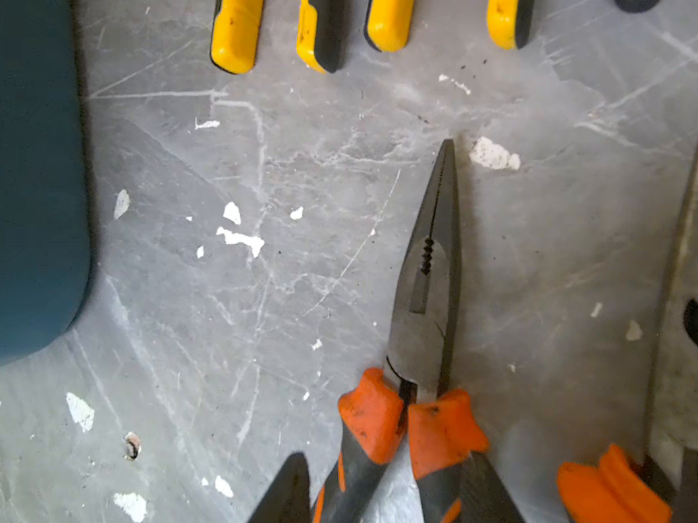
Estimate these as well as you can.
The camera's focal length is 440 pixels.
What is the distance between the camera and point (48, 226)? Looking through the camera, point (48, 226) is about 7.4in away.
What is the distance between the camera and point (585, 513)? Looking through the camera, point (585, 513) is about 3.9in away.
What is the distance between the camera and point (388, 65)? Looking through the camera, point (388, 65) is about 5.7in away.
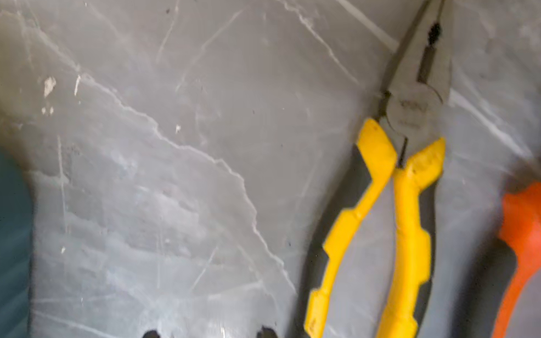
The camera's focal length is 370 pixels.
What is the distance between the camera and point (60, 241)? Looking through the camera, point (60, 241) is about 7.5in away.
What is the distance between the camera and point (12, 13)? Looking through the camera, point (12, 13) is about 6.7in away.
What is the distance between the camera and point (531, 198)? Looking through the camera, point (531, 198) is about 6.8in away.
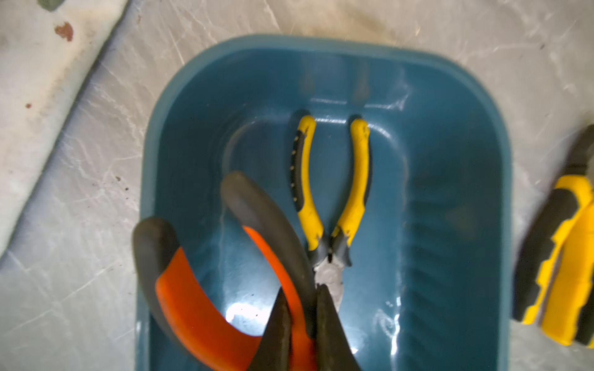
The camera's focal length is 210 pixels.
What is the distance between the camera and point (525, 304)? Looking through the camera, point (525, 304) is about 6.4in away.
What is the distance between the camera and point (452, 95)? Looking through the camera, point (452, 95) is about 4.2in away.
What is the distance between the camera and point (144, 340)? Looking through the camera, point (144, 340) is about 3.3in away.
